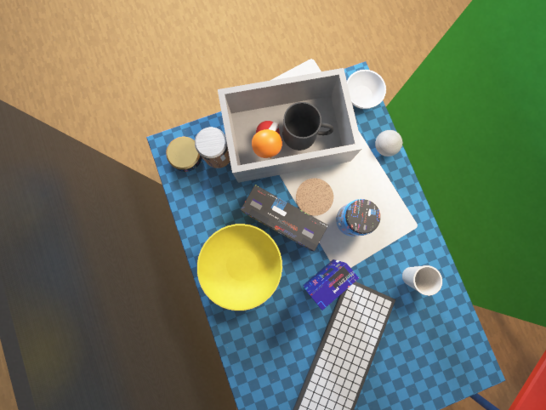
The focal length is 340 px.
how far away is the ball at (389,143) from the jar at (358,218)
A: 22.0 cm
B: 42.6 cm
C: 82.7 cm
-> A: 22.0 cm
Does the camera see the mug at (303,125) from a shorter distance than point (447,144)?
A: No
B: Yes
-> B: Yes
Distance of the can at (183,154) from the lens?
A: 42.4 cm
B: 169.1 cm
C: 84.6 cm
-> C: 84.6 cm
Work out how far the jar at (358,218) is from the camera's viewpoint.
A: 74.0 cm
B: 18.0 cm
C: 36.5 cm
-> A: 74.0 cm
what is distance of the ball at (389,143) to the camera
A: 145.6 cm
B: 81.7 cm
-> B: 81.7 cm
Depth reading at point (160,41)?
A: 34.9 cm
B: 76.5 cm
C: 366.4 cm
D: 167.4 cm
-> D: 167.4 cm
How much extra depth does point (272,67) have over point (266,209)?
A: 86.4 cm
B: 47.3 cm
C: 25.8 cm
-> A: 86.4 cm
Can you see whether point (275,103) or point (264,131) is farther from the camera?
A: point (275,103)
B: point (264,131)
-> A: point (275,103)
